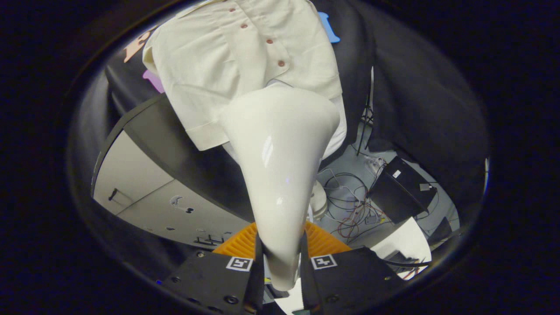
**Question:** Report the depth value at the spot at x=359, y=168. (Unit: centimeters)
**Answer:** Depth: 103.9 cm.

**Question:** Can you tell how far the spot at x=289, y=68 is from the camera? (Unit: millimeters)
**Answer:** 238 mm from the camera.

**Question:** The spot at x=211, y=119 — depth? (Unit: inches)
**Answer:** Maybe 10.0 in.

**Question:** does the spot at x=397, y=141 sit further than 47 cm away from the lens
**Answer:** yes

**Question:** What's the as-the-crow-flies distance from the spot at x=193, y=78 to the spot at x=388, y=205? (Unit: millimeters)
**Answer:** Around 1084 mm, point to point.

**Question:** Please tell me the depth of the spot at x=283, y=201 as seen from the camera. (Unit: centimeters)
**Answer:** The depth is 9.9 cm.

